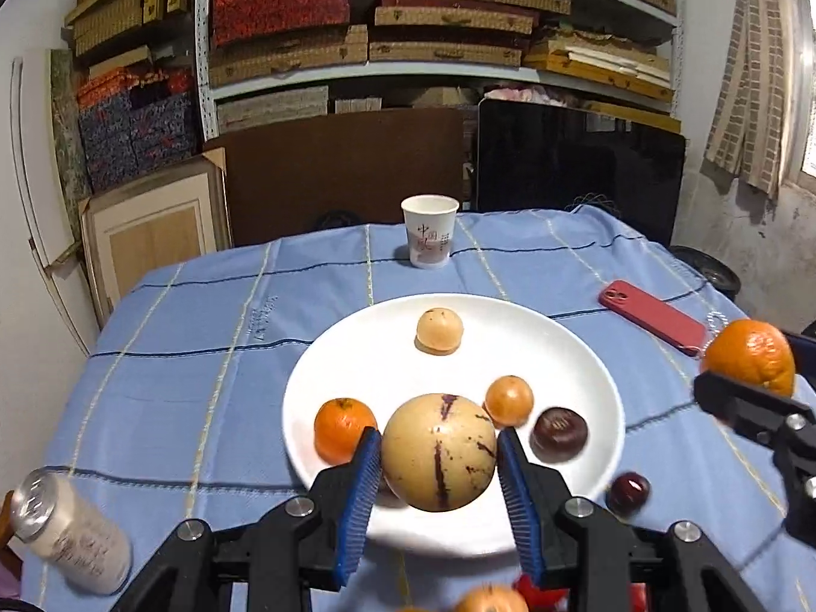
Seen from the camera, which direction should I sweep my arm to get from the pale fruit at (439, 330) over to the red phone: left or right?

Right

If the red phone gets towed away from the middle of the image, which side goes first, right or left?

Right

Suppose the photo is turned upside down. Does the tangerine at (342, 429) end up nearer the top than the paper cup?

Yes

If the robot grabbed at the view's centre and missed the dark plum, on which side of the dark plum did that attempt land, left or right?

Left

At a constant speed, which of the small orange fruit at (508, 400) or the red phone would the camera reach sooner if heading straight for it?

The small orange fruit

